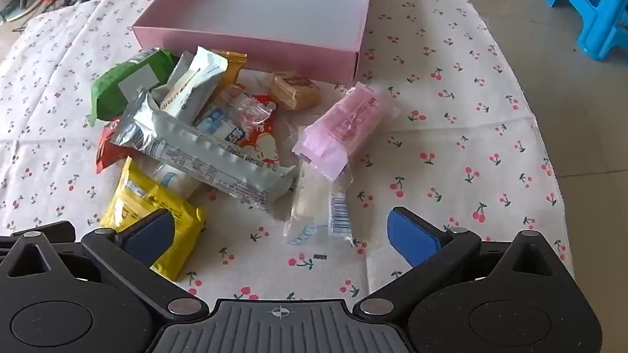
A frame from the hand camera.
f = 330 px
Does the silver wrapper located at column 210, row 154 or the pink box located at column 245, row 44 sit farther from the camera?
the pink box
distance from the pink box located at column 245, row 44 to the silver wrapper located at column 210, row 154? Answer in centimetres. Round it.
12 cm
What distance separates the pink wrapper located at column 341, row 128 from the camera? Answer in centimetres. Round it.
24 cm
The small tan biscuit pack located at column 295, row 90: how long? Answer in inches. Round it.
2 in
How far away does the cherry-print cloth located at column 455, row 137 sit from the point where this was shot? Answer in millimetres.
266 mm
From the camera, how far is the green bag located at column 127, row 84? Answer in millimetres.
276 mm
